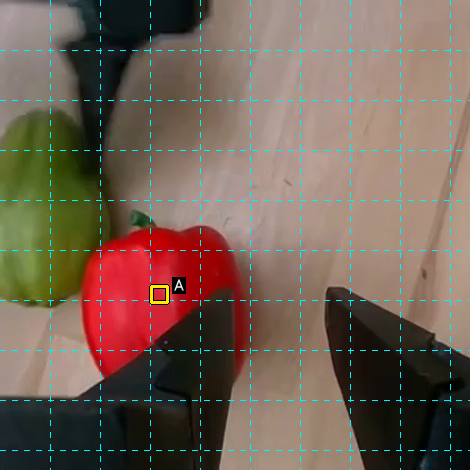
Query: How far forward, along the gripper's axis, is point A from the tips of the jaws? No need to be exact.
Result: 6 cm
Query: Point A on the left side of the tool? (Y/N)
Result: Y
